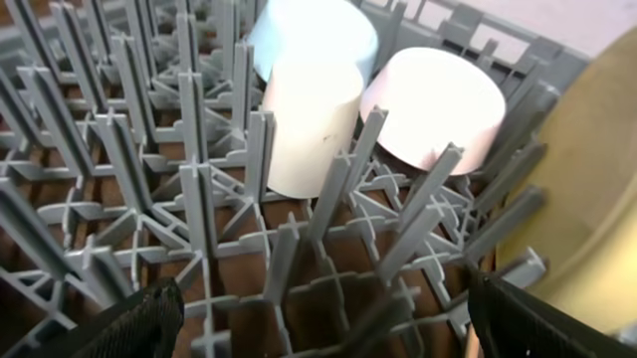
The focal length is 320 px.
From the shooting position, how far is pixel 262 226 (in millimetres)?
224

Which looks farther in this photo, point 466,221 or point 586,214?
point 466,221

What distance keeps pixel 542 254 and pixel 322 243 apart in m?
0.130

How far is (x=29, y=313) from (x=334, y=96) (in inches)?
7.92

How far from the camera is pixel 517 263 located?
0.162m

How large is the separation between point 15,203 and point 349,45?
0.228 metres

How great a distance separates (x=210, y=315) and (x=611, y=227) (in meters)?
0.192

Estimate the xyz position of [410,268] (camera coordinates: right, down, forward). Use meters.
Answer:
(0.064, 0.063, 0.229)

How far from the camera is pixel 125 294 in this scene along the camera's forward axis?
139mm

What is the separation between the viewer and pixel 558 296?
0.141 metres

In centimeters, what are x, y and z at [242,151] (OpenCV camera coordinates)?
(-6.2, -2.2, 25.6)

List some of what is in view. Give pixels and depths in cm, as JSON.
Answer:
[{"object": "cup", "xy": [310, 118], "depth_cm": 19.1}, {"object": "pink bowl", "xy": [437, 104], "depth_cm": 23.0}]

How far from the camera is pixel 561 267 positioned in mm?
142

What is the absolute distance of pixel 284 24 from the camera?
0.248 meters

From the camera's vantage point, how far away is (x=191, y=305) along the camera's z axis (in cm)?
18.4

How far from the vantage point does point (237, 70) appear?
9.60 inches

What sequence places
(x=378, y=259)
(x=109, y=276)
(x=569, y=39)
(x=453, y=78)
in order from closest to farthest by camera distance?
(x=109, y=276)
(x=378, y=259)
(x=453, y=78)
(x=569, y=39)

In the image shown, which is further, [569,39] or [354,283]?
[569,39]
